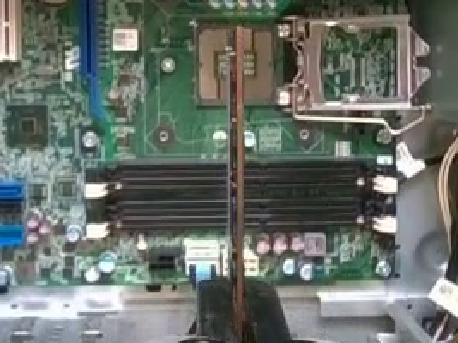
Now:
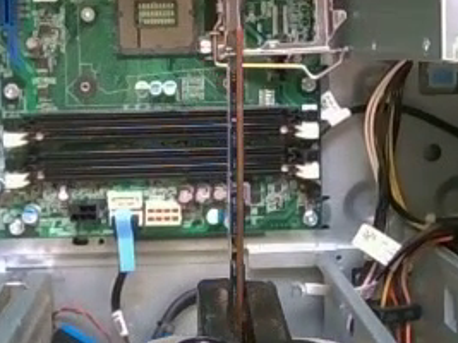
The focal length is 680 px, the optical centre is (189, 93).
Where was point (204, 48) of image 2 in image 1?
[283, 100]
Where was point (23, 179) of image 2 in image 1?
[103, 229]
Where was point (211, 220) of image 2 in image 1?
[287, 270]
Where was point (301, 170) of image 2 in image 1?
[378, 223]
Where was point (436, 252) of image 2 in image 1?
out of view
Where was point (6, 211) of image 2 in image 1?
[81, 259]
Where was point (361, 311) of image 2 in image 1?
out of view
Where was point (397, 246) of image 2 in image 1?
out of view
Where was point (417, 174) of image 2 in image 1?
out of view
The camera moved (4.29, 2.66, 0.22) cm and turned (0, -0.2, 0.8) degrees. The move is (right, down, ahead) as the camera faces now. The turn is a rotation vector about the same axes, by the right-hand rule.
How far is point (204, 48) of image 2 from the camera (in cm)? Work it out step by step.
In image 1: (283, 100)
Lens distortion: small
Without the rotation = (283, 100) rotated by (0, 0.2, -0.8) degrees = (286, 99)
Shift in x = 286 - 204 = 82 px
Pixels from centre = 286 - 189 = 97 px
Depth = (focal length · move right - pixels from centre · move ahead) / shift = (680 · 4.29 - 97 · 0.22) / 82 = (2917.2 - 21.34) / 82 = 2895.86 / 82 = 35.3 cm
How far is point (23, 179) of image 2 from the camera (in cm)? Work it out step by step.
In image 1: (103, 229)
Lens distortion: small
Without the rotation = (103, 229) rotated by (0, 0.2, -0.8) degrees = (107, 230)
Shift in x = 107 - 23 = 84 px
Pixels from centre = 107 - 189 = -82 px
Depth = (focal length · move right - pixels from centre · move ahead) / shift = (680 · 4.29 - (-82) · 0.22) / 84 = (2917.2 - (-18.04)) / 84 = 2935.24 / 84 = 34.9 cm
